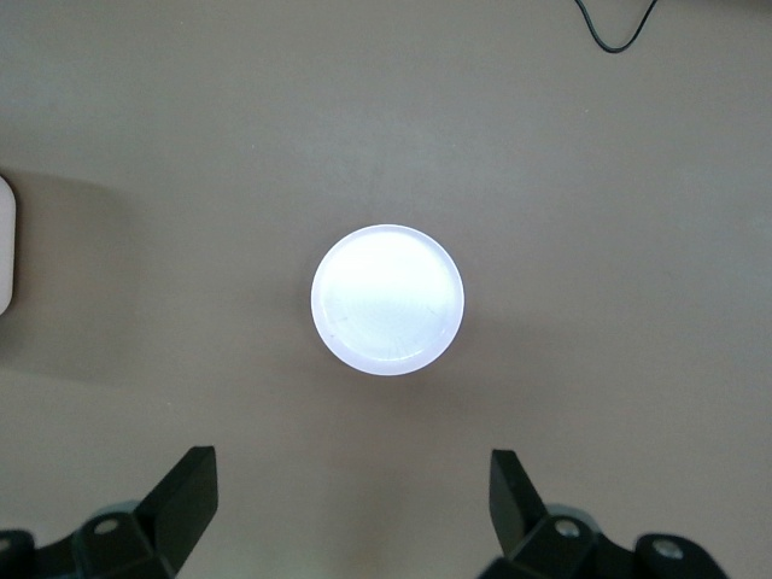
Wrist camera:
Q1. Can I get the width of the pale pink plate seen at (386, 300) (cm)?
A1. 18.7 cm.

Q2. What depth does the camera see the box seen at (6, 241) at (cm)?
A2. 57.1 cm.

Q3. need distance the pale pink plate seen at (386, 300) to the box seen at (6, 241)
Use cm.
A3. 47.5 cm.

